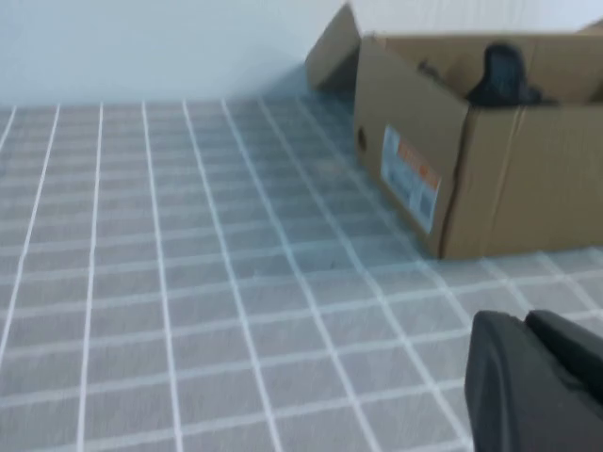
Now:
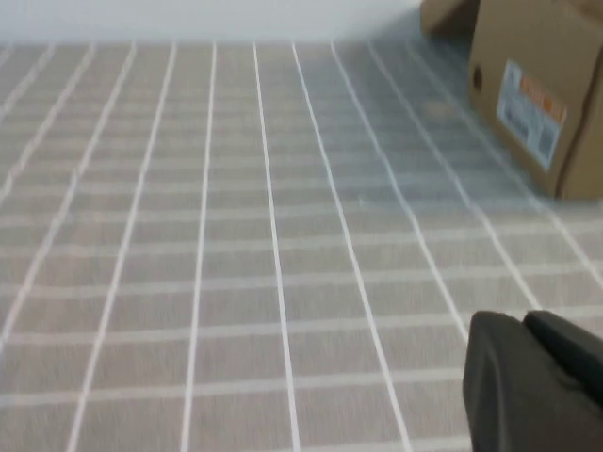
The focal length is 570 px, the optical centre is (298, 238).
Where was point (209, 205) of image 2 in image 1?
[96, 292]
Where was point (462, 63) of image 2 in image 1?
[349, 119]
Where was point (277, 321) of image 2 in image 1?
[170, 426]
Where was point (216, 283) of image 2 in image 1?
[103, 387]
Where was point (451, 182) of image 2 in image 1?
[343, 247]
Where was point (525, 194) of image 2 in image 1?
[412, 256]
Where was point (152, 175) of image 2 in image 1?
[33, 261]
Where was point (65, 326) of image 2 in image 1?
out of view
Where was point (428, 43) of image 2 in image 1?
[316, 99]
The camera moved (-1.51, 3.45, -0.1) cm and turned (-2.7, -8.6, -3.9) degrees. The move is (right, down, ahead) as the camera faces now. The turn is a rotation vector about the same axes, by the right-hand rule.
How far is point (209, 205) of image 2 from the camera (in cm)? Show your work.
Same point in image 1: (96, 292)
Lens distortion: small
Corrected for the turn = (96, 292) rotated by (2.7, 8.6, 3.9) degrees = (186, 253)
Disparity in y = 253 - 205 = 48 px
Pixels from centre = 253 - 238 = 15 px
Depth = (focal length * move down - pixels from centre * move ahead) / disparity = (570 * 3.45 - 15 * (-0.1)) / 48 = (1966.5 - (-1.5)) / 48 = 1968 / 48 = 41.0 cm
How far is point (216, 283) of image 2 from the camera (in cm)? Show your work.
Same point in image 1: (103, 387)
Lens distortion: small
Corrected for the turn = (103, 387) rotated by (2.7, 8.6, 3.9) degrees = (188, 343)
Disparity in y = 343 - 283 = 60 px
Pixels from centre = 343 - 238 = 105 px
Depth = (focal length * move down - pixels from centre * move ahead) / disparity = (570 * 3.45 - 105 * (-0.1)) / 60 = (1966.5 - (-10.5)) / 60 = 1977 / 60 = 33.0 cm
